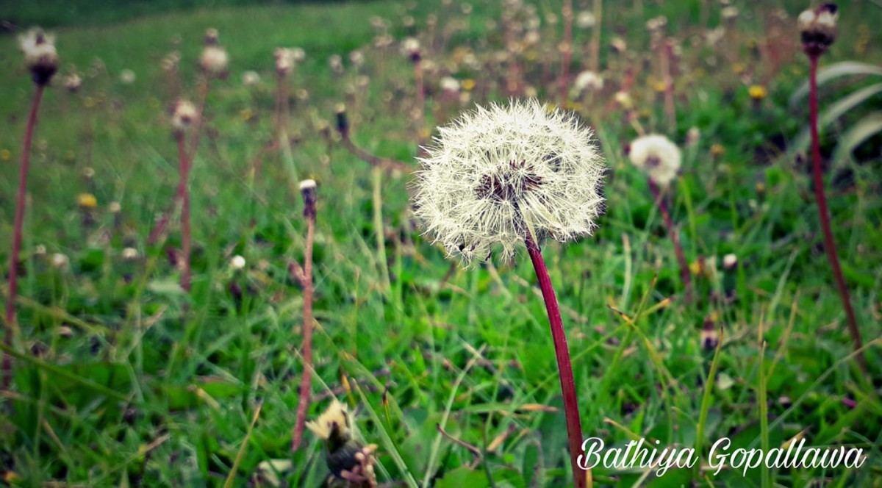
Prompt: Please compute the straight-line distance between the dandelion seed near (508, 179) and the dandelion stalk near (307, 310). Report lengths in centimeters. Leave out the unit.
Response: 8.6

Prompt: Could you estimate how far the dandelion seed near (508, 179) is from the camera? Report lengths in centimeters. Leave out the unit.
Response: 18.5

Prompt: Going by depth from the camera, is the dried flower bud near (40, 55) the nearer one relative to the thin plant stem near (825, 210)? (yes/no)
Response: No.

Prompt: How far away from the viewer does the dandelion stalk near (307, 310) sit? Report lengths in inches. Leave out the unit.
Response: 9.4

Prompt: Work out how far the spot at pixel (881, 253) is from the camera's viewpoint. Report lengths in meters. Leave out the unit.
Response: 0.359

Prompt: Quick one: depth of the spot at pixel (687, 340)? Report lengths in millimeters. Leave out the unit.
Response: 290

